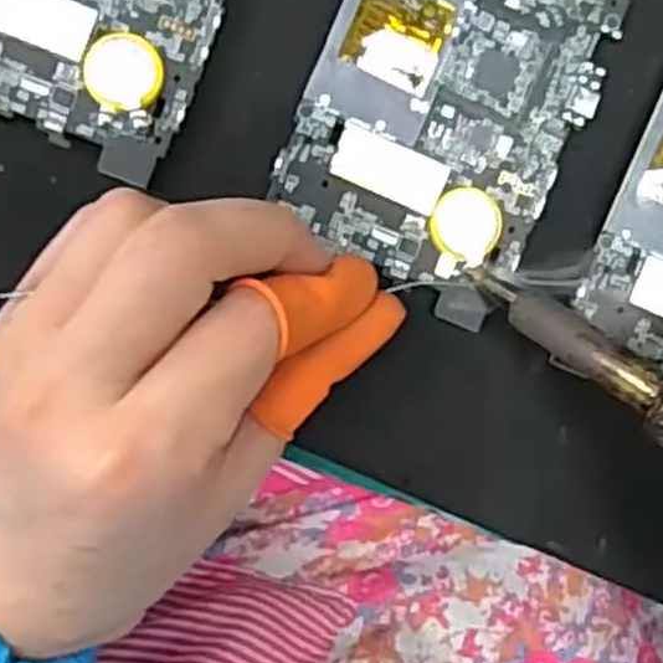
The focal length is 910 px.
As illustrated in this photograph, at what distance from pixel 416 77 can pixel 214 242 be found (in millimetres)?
83

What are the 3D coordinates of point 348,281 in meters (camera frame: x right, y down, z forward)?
(0.004, -0.012, 0.223)

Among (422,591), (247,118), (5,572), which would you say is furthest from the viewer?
(422,591)

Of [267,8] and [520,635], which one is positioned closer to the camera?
[267,8]

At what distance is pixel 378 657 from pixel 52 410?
21.4 cm

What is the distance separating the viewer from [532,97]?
0.24 metres

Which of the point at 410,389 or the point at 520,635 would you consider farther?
the point at 520,635

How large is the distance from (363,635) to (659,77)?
24.1 centimetres

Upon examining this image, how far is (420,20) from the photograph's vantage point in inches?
9.33

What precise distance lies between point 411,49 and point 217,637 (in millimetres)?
231

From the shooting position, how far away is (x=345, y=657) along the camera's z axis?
1.178 ft

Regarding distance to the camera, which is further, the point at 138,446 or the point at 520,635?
the point at 520,635

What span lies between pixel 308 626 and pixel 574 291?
0.621 feet

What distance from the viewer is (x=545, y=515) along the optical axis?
0.27 m

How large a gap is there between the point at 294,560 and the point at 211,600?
0.128 ft

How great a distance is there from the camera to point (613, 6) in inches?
9.58

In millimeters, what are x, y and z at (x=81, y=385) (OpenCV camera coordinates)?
(-51, 11, 193)

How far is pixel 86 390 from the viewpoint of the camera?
193 millimetres

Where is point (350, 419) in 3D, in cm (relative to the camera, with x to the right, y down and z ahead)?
(0.6, 2.5, 26.0)

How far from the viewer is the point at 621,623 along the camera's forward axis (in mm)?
398

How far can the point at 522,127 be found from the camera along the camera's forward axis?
24.7cm

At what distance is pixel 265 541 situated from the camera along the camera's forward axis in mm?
381

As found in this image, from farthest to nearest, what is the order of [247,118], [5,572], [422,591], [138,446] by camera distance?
[422,591]
[247,118]
[5,572]
[138,446]
